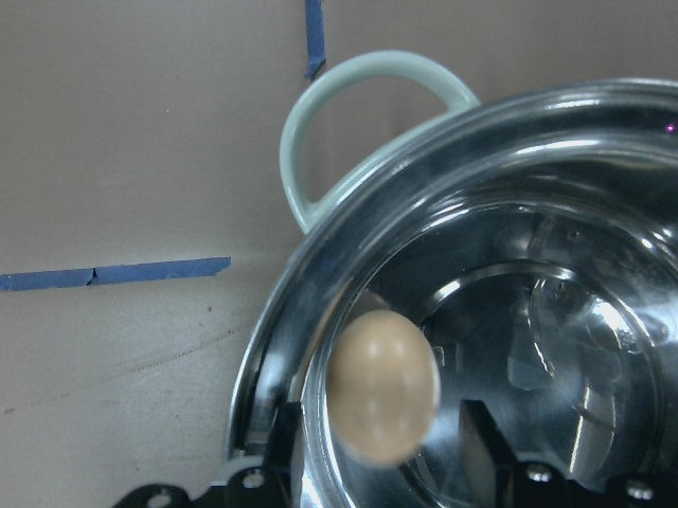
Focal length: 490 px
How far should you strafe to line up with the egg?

4mm right

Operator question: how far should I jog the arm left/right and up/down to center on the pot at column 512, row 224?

65mm right / 65mm up

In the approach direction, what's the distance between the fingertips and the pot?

approximately 69mm

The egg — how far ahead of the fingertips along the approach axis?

approximately 36mm

